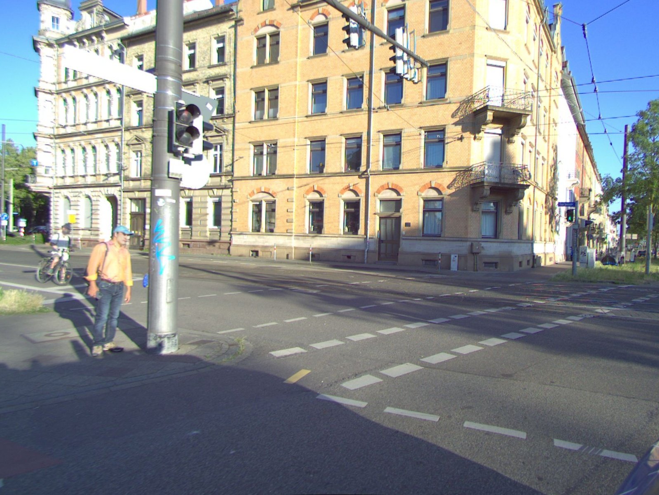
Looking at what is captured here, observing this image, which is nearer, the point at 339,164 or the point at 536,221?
the point at 339,164

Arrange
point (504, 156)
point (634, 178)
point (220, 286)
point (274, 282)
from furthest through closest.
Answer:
point (634, 178) > point (504, 156) > point (274, 282) > point (220, 286)

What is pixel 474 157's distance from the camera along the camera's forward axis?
20.4 m

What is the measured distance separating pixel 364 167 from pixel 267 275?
9661 mm

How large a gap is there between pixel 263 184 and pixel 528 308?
19.4 meters

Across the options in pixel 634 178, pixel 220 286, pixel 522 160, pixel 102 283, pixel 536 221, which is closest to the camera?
pixel 102 283

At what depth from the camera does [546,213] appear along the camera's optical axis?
29123 mm

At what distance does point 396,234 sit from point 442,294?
35.6ft

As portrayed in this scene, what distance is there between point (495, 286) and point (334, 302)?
7.20 m

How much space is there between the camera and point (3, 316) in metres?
7.85

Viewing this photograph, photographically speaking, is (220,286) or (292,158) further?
(292,158)

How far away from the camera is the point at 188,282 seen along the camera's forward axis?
13237 millimetres

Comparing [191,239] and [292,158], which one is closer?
[292,158]

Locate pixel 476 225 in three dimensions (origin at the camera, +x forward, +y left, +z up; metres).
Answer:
(20.59, -7.45, 1.05)

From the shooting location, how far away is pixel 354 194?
23.5m

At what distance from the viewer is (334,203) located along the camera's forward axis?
2392cm

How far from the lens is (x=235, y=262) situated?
2436 centimetres

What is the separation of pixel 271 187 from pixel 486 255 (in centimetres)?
1335

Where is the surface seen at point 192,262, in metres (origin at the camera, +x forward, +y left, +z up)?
(23.09, 7.67, -0.78)

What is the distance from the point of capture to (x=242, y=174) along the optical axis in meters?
26.8

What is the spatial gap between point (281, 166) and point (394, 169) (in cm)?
729

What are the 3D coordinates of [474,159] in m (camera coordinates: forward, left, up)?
(20.43, -7.33, 4.25)

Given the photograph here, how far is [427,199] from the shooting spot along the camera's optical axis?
2161 cm
